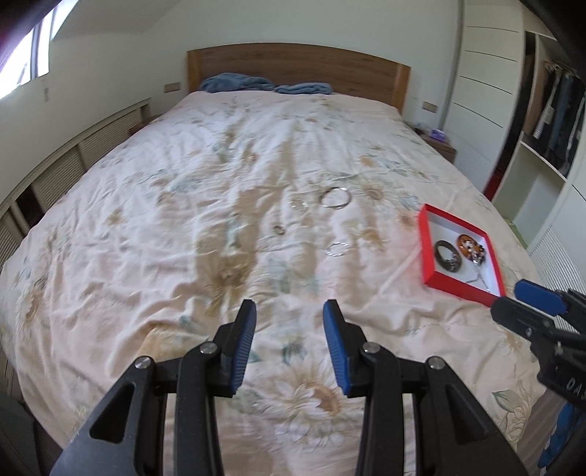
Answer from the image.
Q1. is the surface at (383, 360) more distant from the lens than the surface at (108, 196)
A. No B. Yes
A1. A

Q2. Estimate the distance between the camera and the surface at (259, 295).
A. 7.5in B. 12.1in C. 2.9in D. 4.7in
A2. B

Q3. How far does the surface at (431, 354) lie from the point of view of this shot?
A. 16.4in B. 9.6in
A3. B

